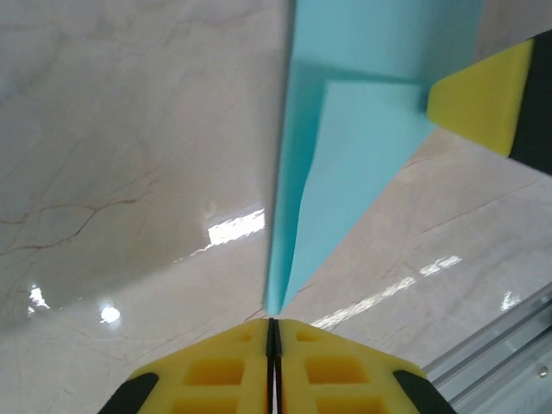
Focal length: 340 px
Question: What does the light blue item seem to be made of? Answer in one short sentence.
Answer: It seems to be made of paper.

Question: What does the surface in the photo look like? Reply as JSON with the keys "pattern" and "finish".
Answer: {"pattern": "marble-like with veins", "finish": "glossy"}

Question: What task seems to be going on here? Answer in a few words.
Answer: Folding a sheet of paper

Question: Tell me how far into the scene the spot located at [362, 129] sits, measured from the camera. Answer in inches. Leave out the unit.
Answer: 5.4

